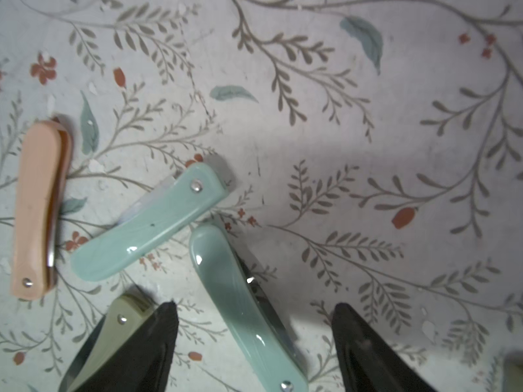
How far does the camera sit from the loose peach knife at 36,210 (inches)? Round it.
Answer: About 5 in.
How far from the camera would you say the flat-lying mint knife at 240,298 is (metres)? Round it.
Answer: About 0.11 m.
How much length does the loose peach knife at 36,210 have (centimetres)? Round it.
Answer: About 10 cm.
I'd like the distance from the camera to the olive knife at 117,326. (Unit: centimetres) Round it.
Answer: About 12 cm.
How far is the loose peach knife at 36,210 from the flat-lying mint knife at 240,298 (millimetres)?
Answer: About 123 mm.
